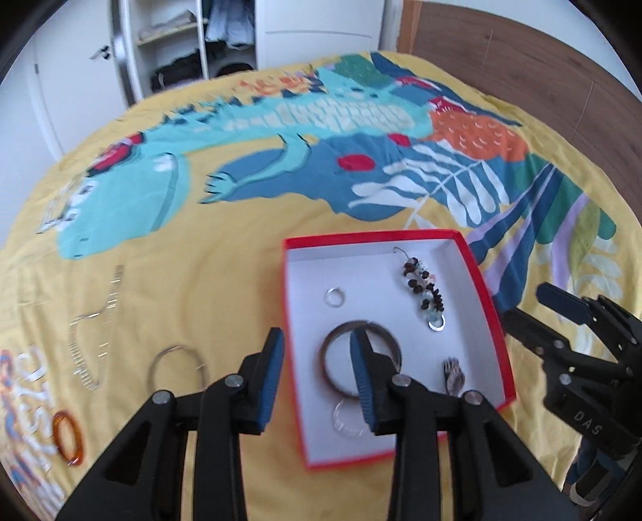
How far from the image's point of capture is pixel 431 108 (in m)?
0.490

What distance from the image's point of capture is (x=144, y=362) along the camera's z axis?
7.74 inches

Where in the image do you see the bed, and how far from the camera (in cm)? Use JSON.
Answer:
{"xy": [201, 281], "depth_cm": 24.6}

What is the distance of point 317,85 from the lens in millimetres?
614

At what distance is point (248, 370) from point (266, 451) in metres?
0.143

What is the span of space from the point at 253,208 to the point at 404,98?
56.3cm

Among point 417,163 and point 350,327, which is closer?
point 350,327

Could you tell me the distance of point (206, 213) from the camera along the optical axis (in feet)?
0.980

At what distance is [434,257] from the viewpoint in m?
0.273

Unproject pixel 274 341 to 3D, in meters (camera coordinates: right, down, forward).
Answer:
(-0.019, 0.030, 0.101)

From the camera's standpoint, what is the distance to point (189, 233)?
280 mm

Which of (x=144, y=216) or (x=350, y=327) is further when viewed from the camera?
(x=144, y=216)

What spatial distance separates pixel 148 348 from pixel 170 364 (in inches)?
1.33

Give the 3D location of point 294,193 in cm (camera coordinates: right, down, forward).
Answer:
(-3.1, -10.2, 31.7)

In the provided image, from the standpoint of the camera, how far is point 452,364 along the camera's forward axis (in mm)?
203

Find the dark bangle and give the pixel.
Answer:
[330,338]

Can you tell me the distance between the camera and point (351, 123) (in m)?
0.449

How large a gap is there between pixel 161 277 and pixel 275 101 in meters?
0.535
